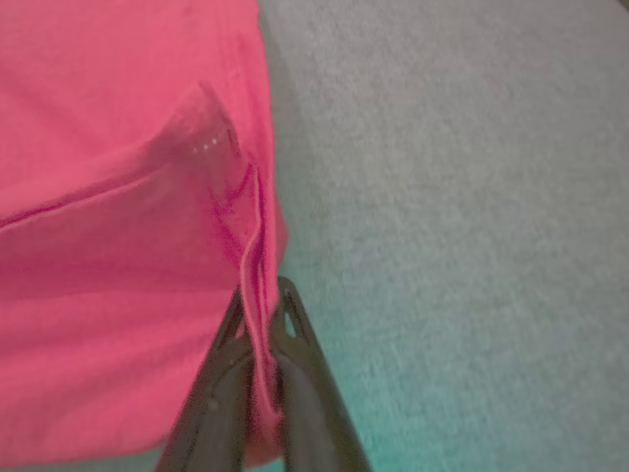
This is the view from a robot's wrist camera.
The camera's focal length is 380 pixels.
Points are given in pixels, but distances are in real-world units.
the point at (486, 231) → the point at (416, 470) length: 86mm
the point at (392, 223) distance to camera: 141mm
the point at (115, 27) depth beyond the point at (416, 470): 39mm
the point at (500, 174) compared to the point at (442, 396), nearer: the point at (442, 396)
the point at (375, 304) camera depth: 128mm
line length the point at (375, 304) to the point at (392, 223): 31mm
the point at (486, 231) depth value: 148mm
